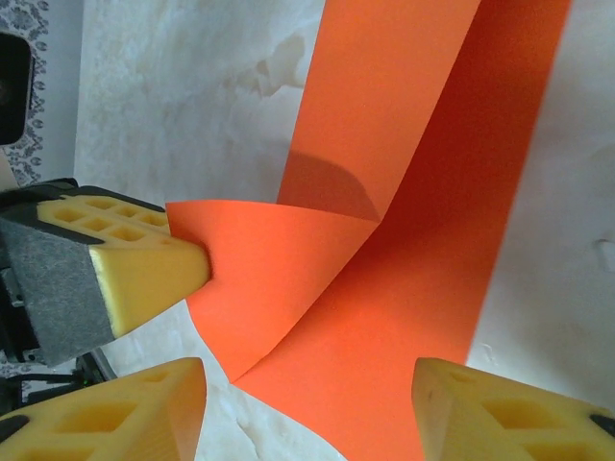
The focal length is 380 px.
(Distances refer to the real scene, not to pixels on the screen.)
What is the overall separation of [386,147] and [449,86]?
0.091ft

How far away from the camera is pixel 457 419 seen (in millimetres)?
69

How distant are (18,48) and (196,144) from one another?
0.12 m

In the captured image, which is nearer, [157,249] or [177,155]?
[157,249]

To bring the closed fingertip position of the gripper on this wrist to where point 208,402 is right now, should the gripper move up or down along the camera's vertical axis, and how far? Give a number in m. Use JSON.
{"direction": "down", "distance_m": 0.071}

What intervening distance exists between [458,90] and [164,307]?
0.12 m

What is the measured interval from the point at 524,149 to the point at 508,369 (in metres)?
0.06

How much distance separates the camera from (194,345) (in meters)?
0.25

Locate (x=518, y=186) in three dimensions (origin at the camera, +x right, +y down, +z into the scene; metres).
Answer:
(0.059, -0.013, 0.105)

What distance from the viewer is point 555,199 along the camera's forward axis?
0.10m

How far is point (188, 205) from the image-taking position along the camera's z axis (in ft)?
0.45

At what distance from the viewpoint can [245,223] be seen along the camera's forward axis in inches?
5.06

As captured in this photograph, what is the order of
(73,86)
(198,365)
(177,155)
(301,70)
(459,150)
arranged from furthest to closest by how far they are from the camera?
(73,86)
(177,155)
(301,70)
(459,150)
(198,365)

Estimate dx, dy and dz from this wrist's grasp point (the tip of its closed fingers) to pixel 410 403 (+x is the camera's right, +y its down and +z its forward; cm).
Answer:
(3.5, 2.2, 3.5)

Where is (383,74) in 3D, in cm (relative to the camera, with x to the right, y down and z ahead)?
(2.7, -5.7, 13.4)

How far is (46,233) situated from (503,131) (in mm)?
144

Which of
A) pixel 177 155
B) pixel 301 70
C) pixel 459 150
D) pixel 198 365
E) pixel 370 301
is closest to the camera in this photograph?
pixel 198 365

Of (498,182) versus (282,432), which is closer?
(498,182)

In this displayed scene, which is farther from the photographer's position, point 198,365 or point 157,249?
point 157,249

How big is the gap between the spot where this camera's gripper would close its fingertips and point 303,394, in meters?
0.08

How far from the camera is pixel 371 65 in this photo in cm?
13.9

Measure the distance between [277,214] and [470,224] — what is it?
60mm

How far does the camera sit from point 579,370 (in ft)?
0.30

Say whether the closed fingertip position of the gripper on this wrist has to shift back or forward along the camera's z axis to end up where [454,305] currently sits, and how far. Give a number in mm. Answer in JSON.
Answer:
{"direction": "forward", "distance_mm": 25}

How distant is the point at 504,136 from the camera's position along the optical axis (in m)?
0.11

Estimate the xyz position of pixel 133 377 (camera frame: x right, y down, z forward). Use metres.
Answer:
(-0.037, 0.030, 0.078)

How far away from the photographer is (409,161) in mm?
129
